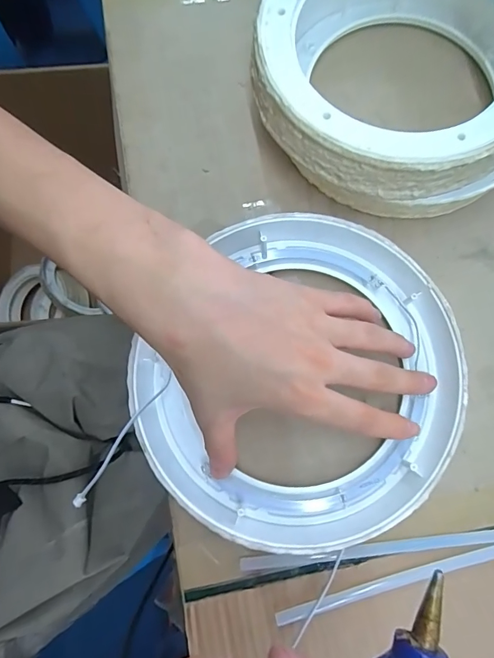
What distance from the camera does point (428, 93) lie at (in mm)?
330

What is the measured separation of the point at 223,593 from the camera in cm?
27.4

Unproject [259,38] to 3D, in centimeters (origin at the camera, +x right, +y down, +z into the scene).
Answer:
(0.9, -19.6, 27.1)

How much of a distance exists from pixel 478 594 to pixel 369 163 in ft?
0.941

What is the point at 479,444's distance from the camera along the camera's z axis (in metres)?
0.282

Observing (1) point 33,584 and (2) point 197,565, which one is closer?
(2) point 197,565

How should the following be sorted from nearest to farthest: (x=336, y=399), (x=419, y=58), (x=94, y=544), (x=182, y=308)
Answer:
(x=182, y=308) < (x=336, y=399) < (x=419, y=58) < (x=94, y=544)

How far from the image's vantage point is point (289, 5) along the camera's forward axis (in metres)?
0.278

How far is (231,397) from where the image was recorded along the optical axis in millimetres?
220

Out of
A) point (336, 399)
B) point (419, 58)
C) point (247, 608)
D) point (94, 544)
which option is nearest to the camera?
point (336, 399)

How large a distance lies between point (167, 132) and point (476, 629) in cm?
42.4

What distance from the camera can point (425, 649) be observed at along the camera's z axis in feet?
0.502

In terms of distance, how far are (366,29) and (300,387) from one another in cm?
32.1

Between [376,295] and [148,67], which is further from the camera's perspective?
[148,67]

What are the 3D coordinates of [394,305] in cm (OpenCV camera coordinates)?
(10.9, -1.8, 29.5)

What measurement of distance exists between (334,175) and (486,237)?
0.446ft

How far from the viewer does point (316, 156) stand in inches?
10.71

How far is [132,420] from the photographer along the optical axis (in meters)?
0.264

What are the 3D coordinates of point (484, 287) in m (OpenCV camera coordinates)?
(0.182, -0.032, 0.304)

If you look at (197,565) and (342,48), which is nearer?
(197,565)

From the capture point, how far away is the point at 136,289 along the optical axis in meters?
0.186

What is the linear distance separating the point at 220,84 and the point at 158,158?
8.5cm

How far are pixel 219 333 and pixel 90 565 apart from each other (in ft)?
0.902
